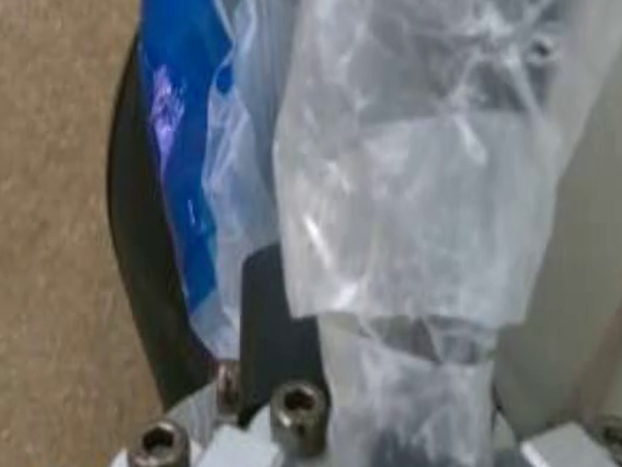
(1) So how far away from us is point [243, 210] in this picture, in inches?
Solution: 5.8 in
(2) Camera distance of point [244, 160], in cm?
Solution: 14.7 cm
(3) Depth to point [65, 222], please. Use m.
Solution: 0.406 m
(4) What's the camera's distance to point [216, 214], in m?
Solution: 0.154 m
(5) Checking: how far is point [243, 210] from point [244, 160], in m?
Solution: 0.008 m
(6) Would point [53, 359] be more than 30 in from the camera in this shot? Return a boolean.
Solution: false
